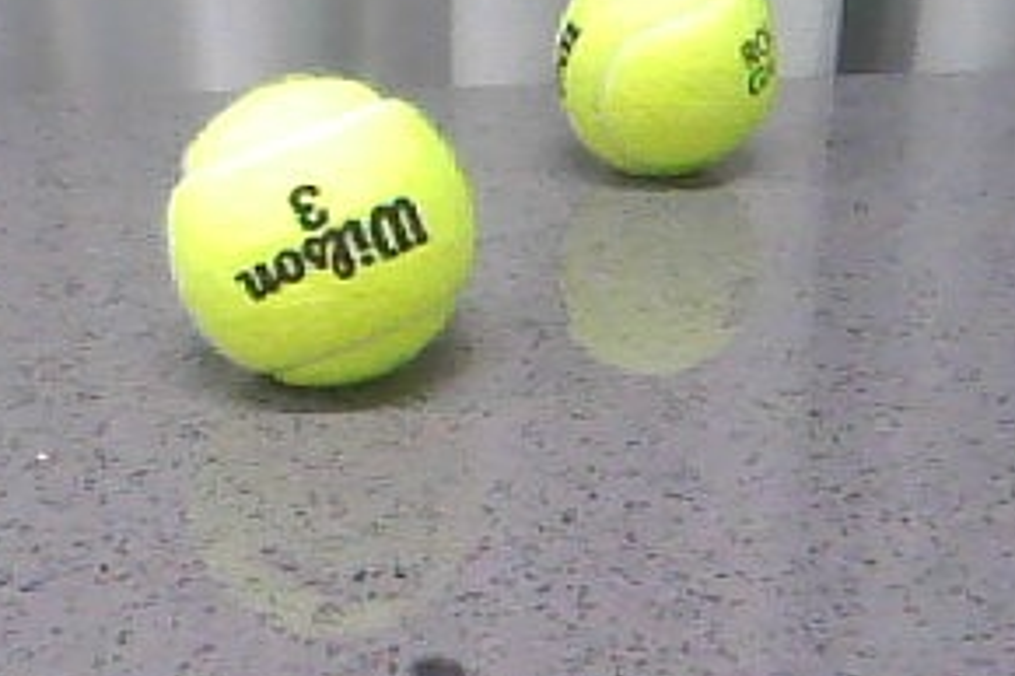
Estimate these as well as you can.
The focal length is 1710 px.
The span of the Wilson tennis ball from edge to edge is 6.7 cm.
Seen from the camera, the Wilson tennis ball lies at a depth of 36.0 cm.
